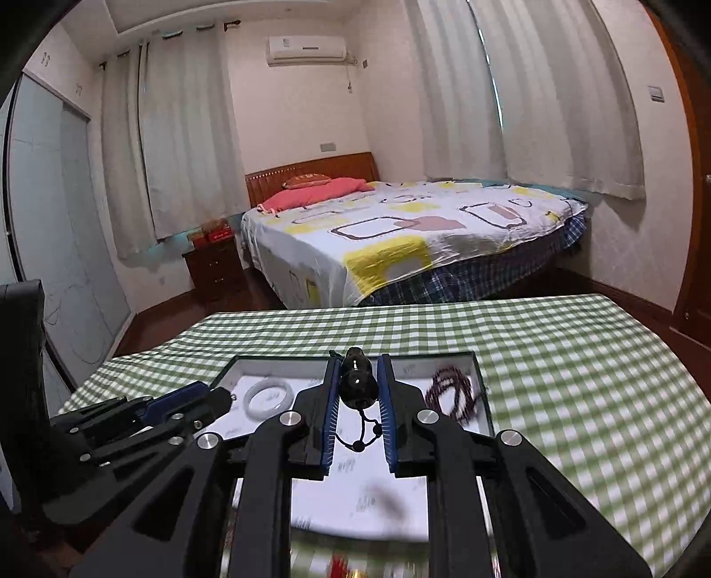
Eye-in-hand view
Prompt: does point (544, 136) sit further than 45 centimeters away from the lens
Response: yep

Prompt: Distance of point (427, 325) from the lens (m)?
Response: 0.460 meters

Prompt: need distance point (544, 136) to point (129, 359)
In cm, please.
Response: 202.1 centimeters

